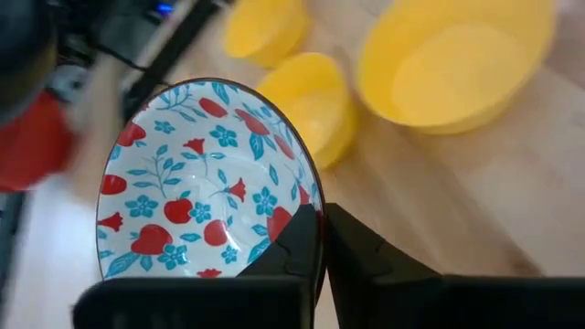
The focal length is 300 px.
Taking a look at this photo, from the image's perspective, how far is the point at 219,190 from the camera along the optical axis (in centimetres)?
15.3

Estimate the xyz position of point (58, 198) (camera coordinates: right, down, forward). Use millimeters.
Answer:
(-239, 32, 297)

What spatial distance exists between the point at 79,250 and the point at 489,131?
314 millimetres

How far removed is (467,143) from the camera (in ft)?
0.702

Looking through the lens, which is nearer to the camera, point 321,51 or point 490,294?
point 490,294

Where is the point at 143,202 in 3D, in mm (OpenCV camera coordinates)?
(-77, 18, 150)

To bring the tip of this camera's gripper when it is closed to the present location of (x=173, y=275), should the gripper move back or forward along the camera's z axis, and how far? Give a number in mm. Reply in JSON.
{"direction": "forward", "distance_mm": 41}

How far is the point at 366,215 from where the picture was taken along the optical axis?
0.804ft

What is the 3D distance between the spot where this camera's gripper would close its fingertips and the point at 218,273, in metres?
0.074

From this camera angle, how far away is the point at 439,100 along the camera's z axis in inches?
9.22

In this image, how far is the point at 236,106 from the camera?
4.80 inches

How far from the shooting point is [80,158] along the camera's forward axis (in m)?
0.292

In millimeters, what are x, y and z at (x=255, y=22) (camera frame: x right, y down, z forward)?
(-54, -200, 407)

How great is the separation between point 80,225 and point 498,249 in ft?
0.998

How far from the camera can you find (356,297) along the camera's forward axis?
0.222 ft

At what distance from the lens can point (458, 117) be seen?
180 millimetres

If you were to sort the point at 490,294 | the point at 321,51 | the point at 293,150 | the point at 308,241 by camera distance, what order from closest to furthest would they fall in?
the point at 490,294 → the point at 308,241 → the point at 293,150 → the point at 321,51

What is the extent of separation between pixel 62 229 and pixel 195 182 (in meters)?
0.193

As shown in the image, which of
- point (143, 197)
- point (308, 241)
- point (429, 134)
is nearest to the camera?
point (308, 241)

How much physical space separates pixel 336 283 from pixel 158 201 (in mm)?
108

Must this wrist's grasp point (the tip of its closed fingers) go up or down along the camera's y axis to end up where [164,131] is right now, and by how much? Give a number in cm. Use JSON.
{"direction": "up", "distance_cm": 3.6}

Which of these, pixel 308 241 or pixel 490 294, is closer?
pixel 490 294

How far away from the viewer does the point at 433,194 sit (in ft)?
0.715

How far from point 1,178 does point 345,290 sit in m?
0.325

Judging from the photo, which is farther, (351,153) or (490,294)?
(351,153)

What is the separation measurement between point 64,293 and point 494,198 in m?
0.309

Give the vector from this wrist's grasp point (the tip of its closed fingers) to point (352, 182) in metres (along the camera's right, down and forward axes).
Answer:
(0.041, -0.006, 0.153)
